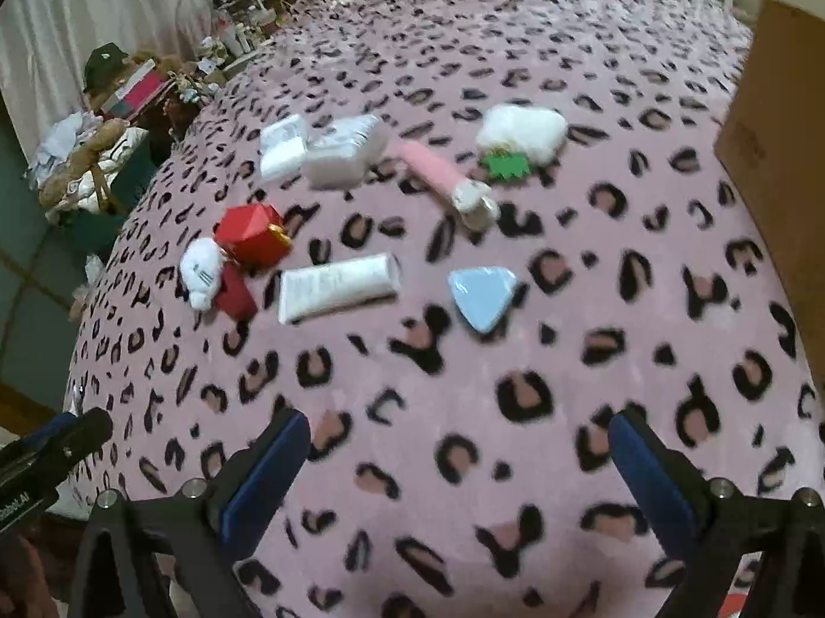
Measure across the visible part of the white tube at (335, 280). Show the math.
Real size ~ 3.4 cm
Opposite edges: (331, 263), (342, 307)
Size in the image = sqrt((342 - 331)**2 + (307 - 263)**2) = 45 px
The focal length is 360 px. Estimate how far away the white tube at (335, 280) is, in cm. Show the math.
Depth = focal length * real size / size in the image = 360 * 3.4 / 45 = 27.2 cm
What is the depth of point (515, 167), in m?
0.265
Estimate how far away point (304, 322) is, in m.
0.267
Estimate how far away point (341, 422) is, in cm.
22.5
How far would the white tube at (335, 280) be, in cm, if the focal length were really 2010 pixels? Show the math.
Depth = focal length * real size / size in the image = 2010 * 3.4 / 45 = 151.9 cm
